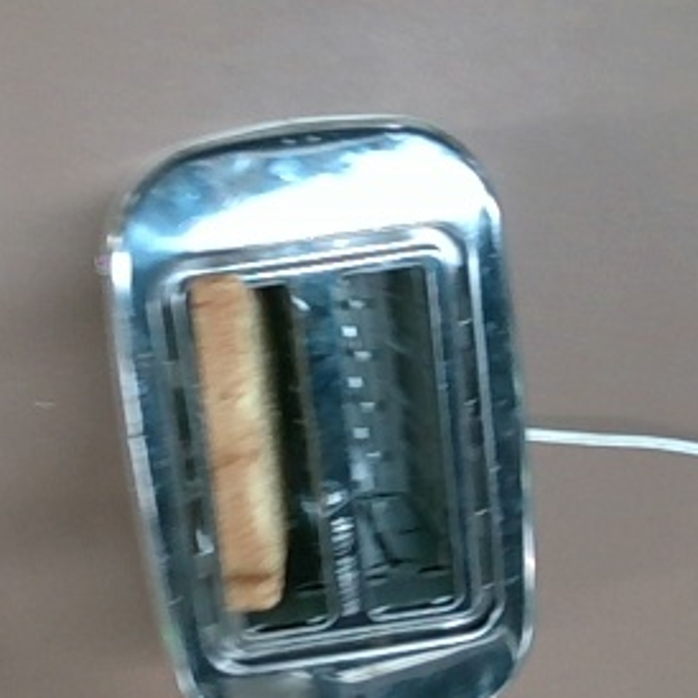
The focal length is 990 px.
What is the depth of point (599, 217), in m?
0.554
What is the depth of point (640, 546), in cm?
59.3
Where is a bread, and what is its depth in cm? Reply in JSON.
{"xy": [227, 324], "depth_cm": 35.8}
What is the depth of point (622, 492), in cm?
58.6
